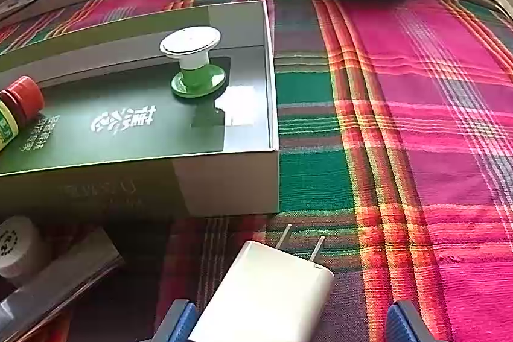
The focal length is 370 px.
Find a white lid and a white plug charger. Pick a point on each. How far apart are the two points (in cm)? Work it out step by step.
White lid: pixel (186, 41), depth ≈ 18.3 cm
White plug charger: pixel (256, 327), depth ≈ 10.4 cm
Difference across the image ≈ 13.6 cm
Depth difference = 18.3 − 10.4 = 7.9 cm
Distance = √(difference across the image² + depth difference²) = √(13.6² + 7.9²) = 15.7 cm
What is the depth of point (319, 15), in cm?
28.4
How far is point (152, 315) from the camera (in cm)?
12.6
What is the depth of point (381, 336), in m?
0.120
